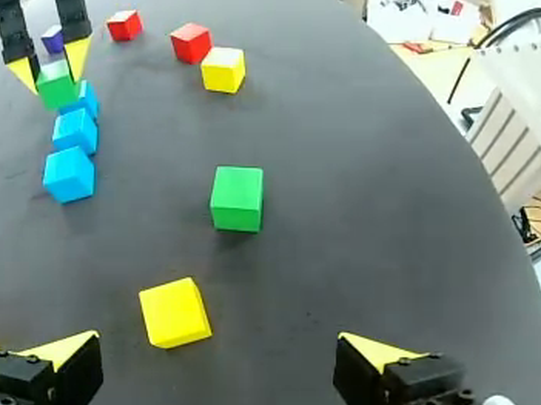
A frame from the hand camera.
What's the depth to the surface at (267, 230)? Tell me briefly.

Roughly 215 millimetres.

What's the depth to the surface at (77, 77)? Tell me briefly.

Roughly 213 millimetres.

What's the depth to the surface at (14, 264)? Tell me briefly.

Roughly 192 millimetres.

What's the depth to the surface at (204, 385)? Tell me briefly.

Roughly 162 millimetres.

What's the depth to the surface at (236, 256)? Tell me briefly.

Roughly 205 millimetres.

